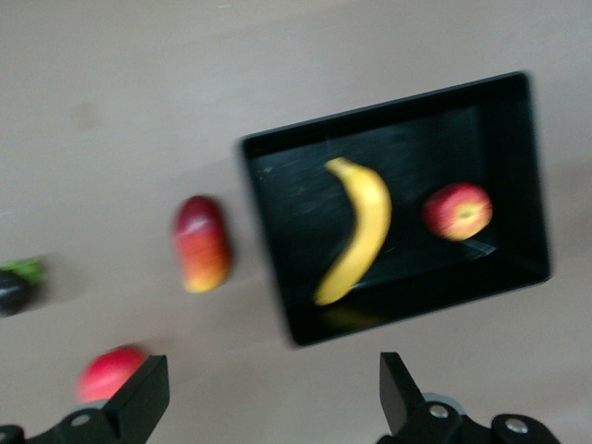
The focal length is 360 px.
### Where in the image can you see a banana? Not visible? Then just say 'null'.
(356,232)

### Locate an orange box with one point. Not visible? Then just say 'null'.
null

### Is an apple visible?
Yes.

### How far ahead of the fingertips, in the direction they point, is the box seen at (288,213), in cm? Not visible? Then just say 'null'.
Roughly 31.9 centimetres.

